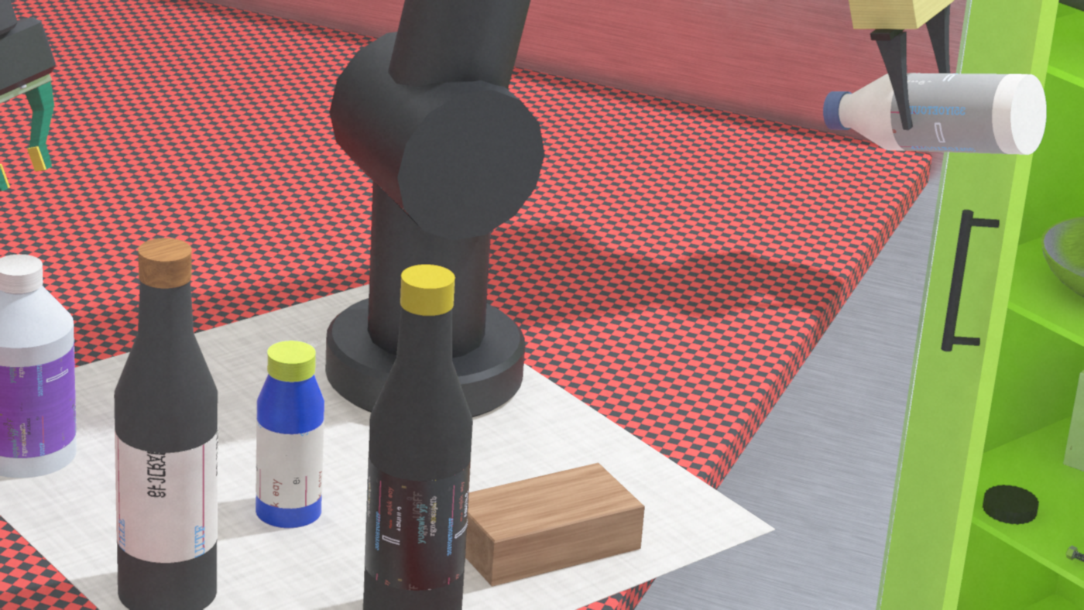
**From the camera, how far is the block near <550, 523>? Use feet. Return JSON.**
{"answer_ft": 5.0}

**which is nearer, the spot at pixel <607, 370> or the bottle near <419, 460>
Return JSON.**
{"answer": "bottle near <419, 460>"}

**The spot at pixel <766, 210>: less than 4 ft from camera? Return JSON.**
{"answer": false}

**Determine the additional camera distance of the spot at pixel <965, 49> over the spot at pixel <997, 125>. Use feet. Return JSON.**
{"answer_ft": 2.3}

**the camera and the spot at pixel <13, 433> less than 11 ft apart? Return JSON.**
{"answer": true}

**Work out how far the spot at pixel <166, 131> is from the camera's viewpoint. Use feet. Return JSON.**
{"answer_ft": 6.9}

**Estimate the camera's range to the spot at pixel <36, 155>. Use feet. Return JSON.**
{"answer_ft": 5.8}

